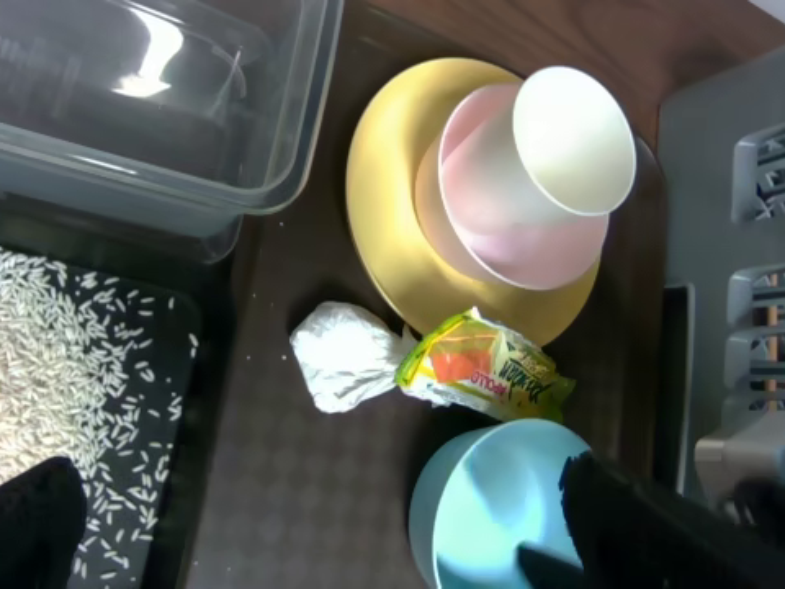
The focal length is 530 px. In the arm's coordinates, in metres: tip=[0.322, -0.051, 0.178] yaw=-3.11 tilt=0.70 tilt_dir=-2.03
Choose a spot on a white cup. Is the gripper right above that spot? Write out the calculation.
White cup: pixel (538, 169)
Spot straight below the gripper: (180, 413)
Offset right in the picture: about 0.149 m
Offset up in the picture: about 0.116 m
Picture right, in the arm's axes = (cos(yaw), sin(yaw)) = (cos(-3.11), sin(-3.11)) = (-1.000, -0.032)
Picture up, in the arm's axes = (-sin(yaw), cos(yaw)) = (0.032, -1.000)
Move = offset right * picture right + offset up * picture up = 0.149 * (-1.000, -0.032) + 0.116 * (0.032, -1.000) = (-0.145, -0.121) m
New position = tip + move = (0.322, -0.051) + (-0.145, -0.121) = (0.177, -0.172) m
Distance to move = sqrt((-0.145)^2 + (-0.121)^2) = 0.189 m
Lined up (within 0.02 m)? 0.189 >= 0.02, so no
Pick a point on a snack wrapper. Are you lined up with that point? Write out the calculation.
Snack wrapper: pixel (473, 367)
Spot straight below the gripper: (180, 413)
Offset right in the picture: about 0.148 m
Offset up in the picture: about 0.024 m
Picture right, in the arm's axes = (cos(yaw), sin(yaw)) = (cos(-3.11), sin(-3.11)) = (-1.000, -0.032)
Picture up, in the arm's axes = (-sin(yaw), cos(yaw)) = (0.032, -1.000)
Move = offset right * picture right + offset up * picture up = 0.148 * (-1.000, -0.032) + 0.024 * (0.032, -1.000) = (-0.147, -0.029) m
New position = tip + move = (0.322, -0.051) + (-0.147, -0.029) = (0.175, -0.080) m
Distance to move = sqrt((-0.147)^2 + (-0.029)^2) = 0.150 m
Lined up (within 0.02 m)? 0.150 >= 0.02, so no
